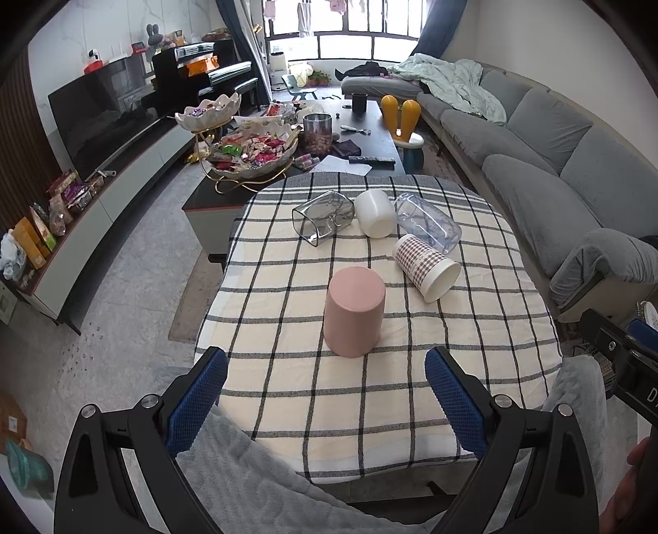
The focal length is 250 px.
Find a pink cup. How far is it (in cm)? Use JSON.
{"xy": [355, 311], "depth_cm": 23.9}
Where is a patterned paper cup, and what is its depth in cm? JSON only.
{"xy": [427, 266], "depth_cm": 32.8}
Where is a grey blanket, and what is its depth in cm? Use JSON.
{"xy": [263, 485], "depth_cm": 20.3}
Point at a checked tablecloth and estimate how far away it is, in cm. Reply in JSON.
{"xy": [288, 382], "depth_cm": 29.7}
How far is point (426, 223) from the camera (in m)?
0.399
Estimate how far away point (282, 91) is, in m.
3.161
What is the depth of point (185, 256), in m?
1.125
